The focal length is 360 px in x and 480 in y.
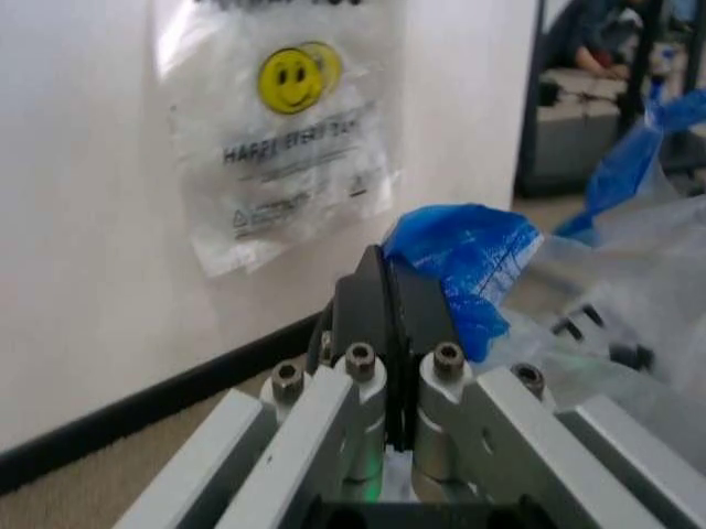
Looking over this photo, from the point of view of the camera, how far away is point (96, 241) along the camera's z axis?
44.5 centimetres

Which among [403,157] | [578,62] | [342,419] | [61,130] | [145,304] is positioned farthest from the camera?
[578,62]

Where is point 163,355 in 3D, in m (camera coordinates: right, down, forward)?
(-0.280, 0.097, 0.535)

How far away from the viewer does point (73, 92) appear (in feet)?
1.278

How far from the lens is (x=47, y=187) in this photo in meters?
0.405

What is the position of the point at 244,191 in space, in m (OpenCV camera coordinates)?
(-0.134, -0.074, 0.451)

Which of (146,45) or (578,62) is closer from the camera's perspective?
(146,45)

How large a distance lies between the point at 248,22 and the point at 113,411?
17.60 inches

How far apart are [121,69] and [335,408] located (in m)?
0.463

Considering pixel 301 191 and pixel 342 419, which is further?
pixel 301 191

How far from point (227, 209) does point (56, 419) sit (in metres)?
0.330

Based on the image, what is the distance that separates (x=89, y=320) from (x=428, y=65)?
0.582m

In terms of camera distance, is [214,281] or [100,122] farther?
[214,281]

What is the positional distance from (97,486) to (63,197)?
29.6cm

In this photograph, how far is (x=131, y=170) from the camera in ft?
1.442

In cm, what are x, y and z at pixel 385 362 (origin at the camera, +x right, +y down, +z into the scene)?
(0.9, 1.8, 9.2)

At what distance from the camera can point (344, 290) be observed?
0.115 meters

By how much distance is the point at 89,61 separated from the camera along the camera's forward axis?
1.274 ft

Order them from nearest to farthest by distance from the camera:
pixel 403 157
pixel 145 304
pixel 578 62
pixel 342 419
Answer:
pixel 342 419 < pixel 145 304 < pixel 403 157 < pixel 578 62

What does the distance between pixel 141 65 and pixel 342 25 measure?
0.256m

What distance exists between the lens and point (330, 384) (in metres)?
0.077

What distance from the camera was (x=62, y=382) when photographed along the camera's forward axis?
477 millimetres

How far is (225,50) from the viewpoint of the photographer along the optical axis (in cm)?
40.1
